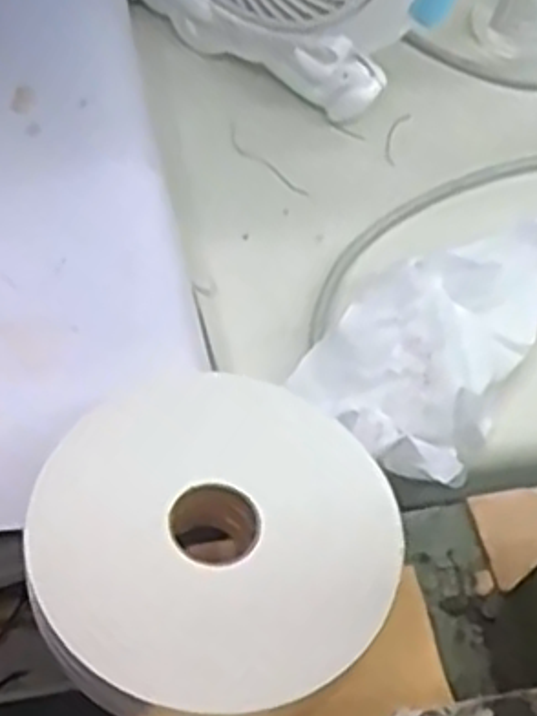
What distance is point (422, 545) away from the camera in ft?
1.74

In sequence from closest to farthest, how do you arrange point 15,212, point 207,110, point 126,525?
1. point 126,525
2. point 15,212
3. point 207,110

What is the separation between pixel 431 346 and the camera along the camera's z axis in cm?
62.1

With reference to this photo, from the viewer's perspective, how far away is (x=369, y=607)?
1.498 feet

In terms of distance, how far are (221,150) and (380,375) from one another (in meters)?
0.20

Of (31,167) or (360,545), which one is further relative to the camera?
(31,167)

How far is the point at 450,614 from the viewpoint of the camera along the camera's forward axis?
0.52 m

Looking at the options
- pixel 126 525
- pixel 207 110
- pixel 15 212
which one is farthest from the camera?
pixel 207 110

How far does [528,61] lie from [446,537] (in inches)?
17.54

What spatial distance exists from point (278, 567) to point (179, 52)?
0.42m

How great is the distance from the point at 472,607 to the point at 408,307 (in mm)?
179

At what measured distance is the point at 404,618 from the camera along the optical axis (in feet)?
1.63

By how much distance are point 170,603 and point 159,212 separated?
26.1 cm

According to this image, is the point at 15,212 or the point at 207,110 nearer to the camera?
the point at 15,212

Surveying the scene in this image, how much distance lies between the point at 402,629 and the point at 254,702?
9.2 cm

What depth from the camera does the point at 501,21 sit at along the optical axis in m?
0.80

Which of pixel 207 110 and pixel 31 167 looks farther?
pixel 207 110

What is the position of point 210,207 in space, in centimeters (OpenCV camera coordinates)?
(-3.8, -9.5, 69.4)

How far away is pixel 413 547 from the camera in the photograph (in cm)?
52.9

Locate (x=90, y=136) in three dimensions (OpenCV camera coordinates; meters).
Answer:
(-0.107, -0.132, 0.644)

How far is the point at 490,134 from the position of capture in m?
0.77

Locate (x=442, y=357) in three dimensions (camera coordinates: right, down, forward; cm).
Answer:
(9.9, 0.1, 62.2)

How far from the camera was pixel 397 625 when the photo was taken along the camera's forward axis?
495 mm
